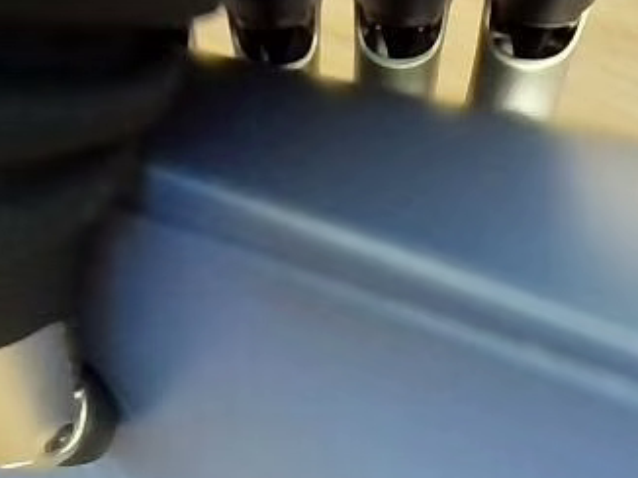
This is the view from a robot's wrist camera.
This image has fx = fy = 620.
the spot at pixel x=329, y=93 distance to camera: 0.095 m
real distance the spot at pixel x=171, y=400 to the spot at pixel x=425, y=447: 0.037 m
depth at the spot at pixel x=361, y=163: 0.083 m
